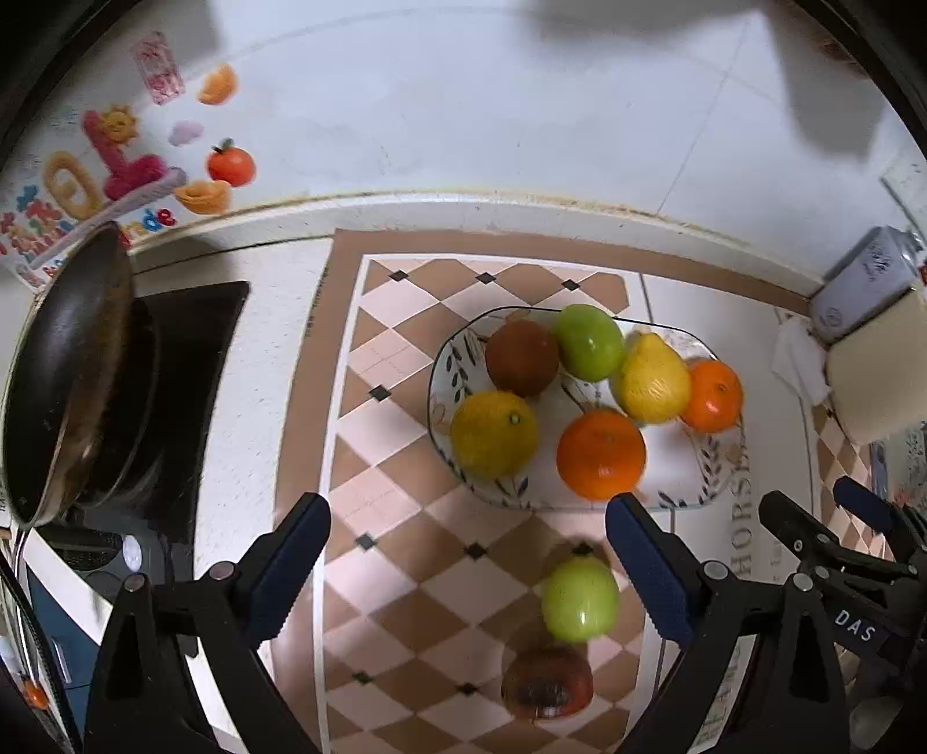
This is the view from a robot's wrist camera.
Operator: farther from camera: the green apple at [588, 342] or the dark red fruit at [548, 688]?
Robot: The green apple.
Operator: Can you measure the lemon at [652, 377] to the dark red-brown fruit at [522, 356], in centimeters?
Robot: 9.6 centimeters.
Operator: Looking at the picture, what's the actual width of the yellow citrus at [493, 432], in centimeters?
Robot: 5.8 centimeters.
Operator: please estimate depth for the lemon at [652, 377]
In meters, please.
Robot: 0.229 meters.
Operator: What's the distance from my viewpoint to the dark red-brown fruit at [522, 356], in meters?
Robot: 0.239 meters.
